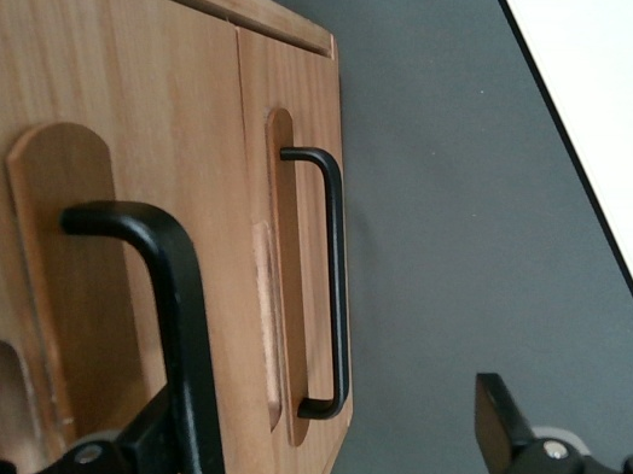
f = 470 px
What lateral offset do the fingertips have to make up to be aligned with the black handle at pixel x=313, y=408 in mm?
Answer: Left 22mm.
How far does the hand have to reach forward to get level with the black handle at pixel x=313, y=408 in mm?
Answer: 130mm.
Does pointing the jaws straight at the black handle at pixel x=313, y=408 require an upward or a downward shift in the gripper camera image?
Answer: Down.
